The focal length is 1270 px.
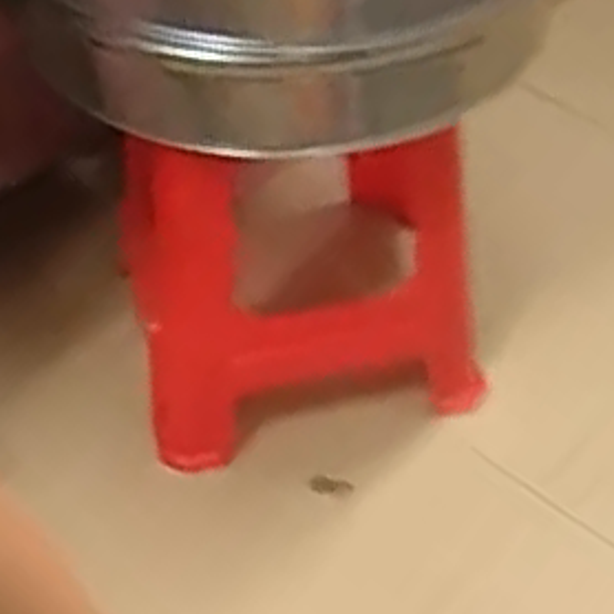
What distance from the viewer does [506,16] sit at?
131.5cm

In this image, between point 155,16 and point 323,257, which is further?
point 323,257

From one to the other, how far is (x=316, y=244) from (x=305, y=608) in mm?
528

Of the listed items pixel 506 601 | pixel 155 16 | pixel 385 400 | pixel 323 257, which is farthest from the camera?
pixel 323 257

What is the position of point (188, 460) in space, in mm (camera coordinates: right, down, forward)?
(-132, 172, 1454)

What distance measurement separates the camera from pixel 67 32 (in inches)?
45.14

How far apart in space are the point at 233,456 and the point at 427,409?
0.768 ft

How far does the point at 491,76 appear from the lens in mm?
1378

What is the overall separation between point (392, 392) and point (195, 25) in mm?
618

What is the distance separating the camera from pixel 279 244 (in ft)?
5.722

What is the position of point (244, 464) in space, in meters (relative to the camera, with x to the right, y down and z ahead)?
(-0.071, 0.179, 1.471)

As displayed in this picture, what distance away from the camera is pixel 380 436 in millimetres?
1483

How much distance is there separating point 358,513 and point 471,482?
132 mm

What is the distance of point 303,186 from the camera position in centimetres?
164.3

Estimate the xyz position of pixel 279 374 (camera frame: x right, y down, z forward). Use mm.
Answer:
(-29, 73, 1391)

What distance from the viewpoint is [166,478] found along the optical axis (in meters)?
1.486

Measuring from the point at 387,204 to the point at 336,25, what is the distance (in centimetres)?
64.5

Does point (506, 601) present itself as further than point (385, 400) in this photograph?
No

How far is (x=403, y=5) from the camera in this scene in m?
1.153

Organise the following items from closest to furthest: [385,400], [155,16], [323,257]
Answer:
[155,16] → [385,400] → [323,257]

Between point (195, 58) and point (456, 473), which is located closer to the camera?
point (195, 58)

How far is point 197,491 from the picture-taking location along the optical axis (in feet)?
4.829

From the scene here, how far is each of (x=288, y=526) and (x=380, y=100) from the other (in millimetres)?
533
